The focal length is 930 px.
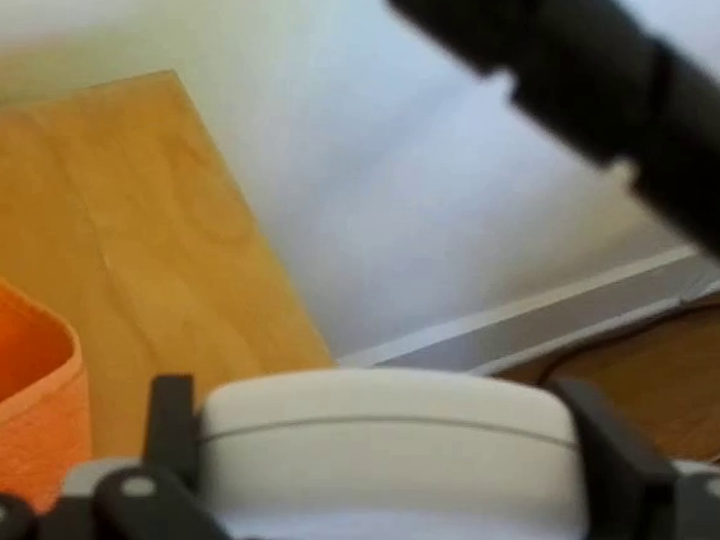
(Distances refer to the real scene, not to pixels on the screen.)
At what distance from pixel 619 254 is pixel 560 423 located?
1.103 metres

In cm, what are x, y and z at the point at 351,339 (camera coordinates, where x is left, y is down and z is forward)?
(1.1, 7.6, 102.3)

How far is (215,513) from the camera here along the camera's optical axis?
0.139m

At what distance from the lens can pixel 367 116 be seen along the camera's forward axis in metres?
0.666

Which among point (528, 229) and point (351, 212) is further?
point (528, 229)

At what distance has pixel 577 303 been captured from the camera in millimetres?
1265

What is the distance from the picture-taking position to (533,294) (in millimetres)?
1191

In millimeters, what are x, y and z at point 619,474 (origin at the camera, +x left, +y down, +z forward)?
(-36, 30, 141)

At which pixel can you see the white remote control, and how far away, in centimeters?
(393, 483), 14.0 centimeters

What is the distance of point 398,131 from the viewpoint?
0.702m

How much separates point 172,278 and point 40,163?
3.09 inches

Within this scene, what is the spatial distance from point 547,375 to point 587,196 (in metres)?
0.420

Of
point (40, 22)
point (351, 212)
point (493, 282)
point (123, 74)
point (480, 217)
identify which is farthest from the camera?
point (493, 282)

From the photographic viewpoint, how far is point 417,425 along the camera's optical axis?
0.477ft

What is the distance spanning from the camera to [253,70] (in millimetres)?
559

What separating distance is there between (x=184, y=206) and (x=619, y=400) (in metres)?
1.102

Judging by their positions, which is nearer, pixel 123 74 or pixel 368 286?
pixel 123 74

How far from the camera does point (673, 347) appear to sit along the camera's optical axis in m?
1.459
